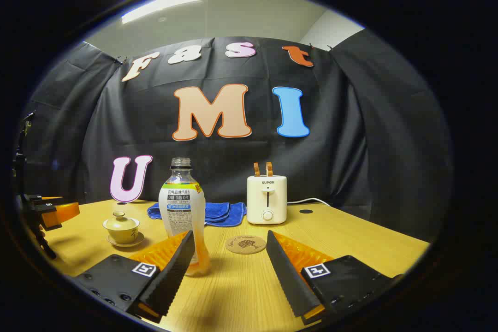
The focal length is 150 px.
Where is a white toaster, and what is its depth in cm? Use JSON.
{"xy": [267, 199], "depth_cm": 42.8}
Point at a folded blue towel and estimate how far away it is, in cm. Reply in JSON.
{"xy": [220, 212], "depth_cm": 53.1}
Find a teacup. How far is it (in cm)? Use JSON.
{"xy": [121, 227], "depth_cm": 21.8}
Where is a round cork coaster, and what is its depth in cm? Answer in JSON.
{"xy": [246, 244], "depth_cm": 31.2}
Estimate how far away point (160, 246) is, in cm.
9.8
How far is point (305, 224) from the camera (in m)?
0.41
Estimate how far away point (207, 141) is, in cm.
69.0
